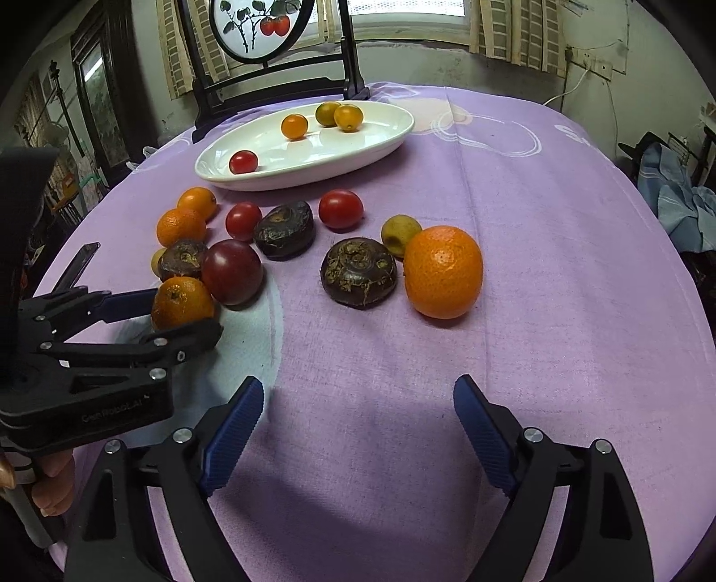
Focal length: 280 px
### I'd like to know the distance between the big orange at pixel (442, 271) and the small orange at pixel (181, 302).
Approximately 13.9 centimetres.

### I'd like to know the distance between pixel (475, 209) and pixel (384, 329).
Approximately 12.6 centimetres.

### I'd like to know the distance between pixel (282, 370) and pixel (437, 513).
Approximately 10.1 centimetres.

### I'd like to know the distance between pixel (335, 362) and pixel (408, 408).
Approximately 4.2 centimetres.

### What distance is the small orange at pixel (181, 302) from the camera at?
Approximately 13.3 centimetres.

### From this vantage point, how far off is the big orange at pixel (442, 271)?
Approximately 11.7 centimetres.

